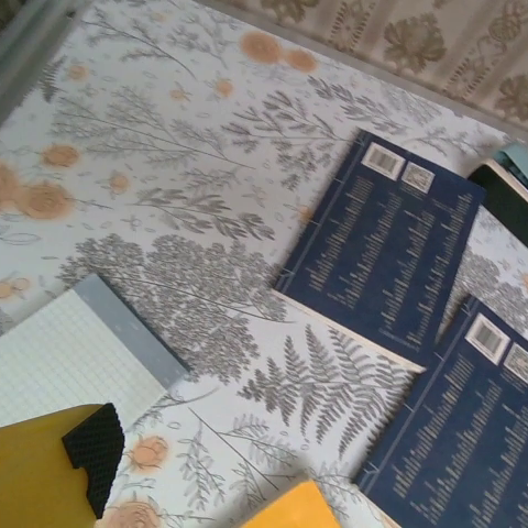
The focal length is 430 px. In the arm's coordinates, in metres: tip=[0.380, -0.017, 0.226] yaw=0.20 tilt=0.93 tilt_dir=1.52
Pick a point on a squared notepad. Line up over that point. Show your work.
Squared notepad: pixel (54, 358)
Spot straight below the gripper: (227, 449)
Error right in the picture: about -0.108 m
Error up in the picture: about 0.050 m
Picture right, in the arm's axes = (cos(yaw), sin(yaw)) = (cos(0.20), sin(0.20)) = (0.980, 0.199)
Picture up, in the arm's axes = (-sin(yaw), cos(yaw)) = (-0.199, 0.980)
Move = error right * picture right + error up * picture up = -0.108 * (0.980, 0.199) + 0.050 * (-0.199, 0.980) = (-0.116, 0.028) m
New position = tip + move = (0.380, -0.017) + (-0.116, 0.028) = (0.264, 0.011) m
Length of the move = sqrt((-0.116)^2 + 0.028^2) = 0.119 m
Already lined up (within 0.02 m)? 0.119 >= 0.02, so no
